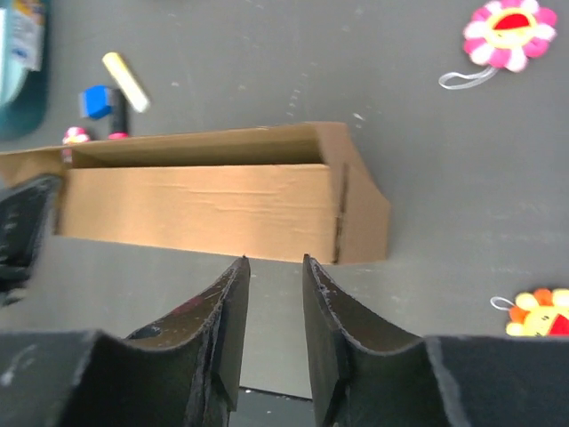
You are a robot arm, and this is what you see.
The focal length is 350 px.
If the camera were level and pointing due north, would the flower toy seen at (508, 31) be toward the west or east?

east

Which half of a non-mirrored copy of this photo contains the flower toy, left or right?

right

